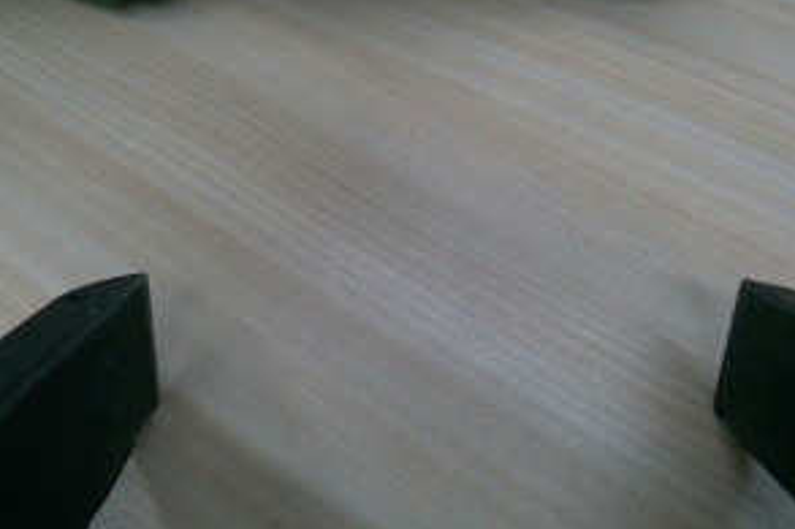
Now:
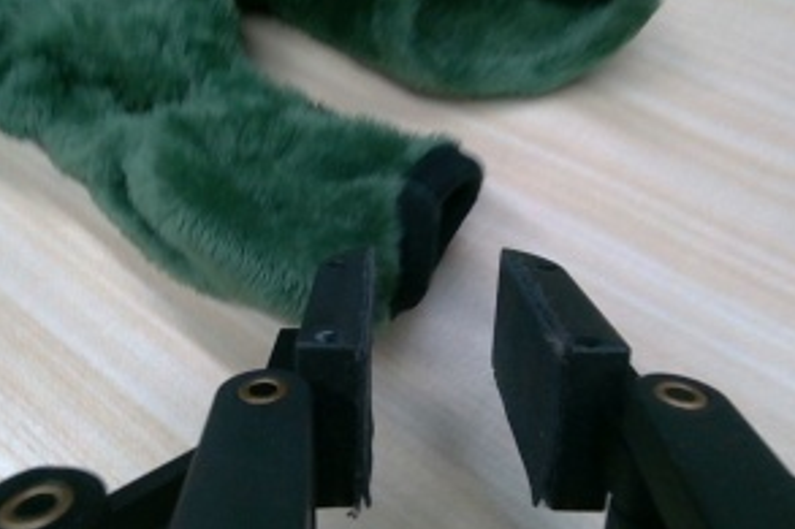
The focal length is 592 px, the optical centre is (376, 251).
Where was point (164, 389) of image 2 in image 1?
hidden
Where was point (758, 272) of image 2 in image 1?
out of view
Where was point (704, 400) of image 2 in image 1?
on the gripper
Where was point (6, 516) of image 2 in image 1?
on the gripper
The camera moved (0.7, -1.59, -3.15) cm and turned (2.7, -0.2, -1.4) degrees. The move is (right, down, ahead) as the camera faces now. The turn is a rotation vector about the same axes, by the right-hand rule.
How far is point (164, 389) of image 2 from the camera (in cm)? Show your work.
In image 1: hidden, so can't triangulate
Estimated depth ≈ 13.5 cm
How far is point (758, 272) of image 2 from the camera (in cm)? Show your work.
In image 1: out of view, so can't triangulate
Estimated depth ≈ 15.1 cm
